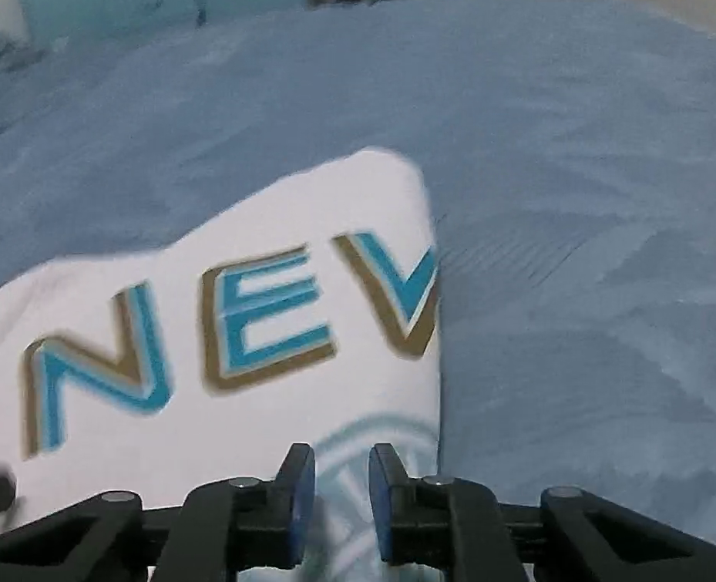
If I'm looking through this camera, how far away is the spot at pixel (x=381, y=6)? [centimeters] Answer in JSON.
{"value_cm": 105.6}
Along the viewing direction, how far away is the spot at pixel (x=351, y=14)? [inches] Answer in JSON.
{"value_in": 40.5}
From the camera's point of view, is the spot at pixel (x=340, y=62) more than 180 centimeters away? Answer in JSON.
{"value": false}
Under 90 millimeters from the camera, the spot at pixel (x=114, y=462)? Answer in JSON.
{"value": false}
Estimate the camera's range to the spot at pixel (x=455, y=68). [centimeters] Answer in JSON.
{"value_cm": 63.7}
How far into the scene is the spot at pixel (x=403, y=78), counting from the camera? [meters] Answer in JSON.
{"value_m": 0.627}
